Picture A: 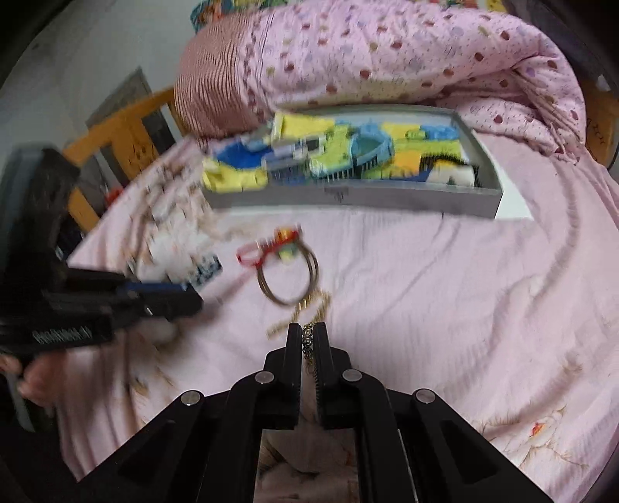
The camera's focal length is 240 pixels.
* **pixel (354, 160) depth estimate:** 23.7 cm.
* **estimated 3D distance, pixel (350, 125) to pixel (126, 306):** 41.7 cm.
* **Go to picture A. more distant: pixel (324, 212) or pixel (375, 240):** Pixel (324, 212).
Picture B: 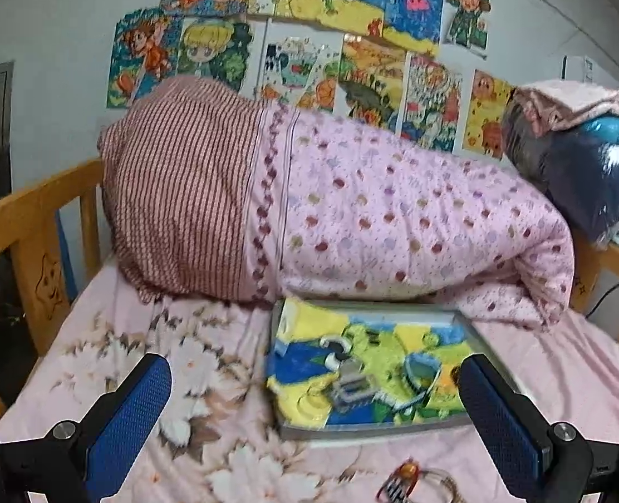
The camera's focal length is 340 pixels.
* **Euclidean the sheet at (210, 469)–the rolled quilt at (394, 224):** 44.0 cm.
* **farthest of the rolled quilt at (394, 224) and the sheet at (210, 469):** The rolled quilt.
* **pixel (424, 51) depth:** 110.9 cm.
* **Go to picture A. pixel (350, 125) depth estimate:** 36.0 cm.
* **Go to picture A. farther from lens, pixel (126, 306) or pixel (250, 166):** Pixel (250, 166).
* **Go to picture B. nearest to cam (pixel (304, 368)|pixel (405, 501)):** Pixel (405, 501).
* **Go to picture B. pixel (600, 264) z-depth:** 57.7 cm.
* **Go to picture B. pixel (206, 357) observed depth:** 44.7 cm.
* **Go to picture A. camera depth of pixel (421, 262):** 17.0 cm.
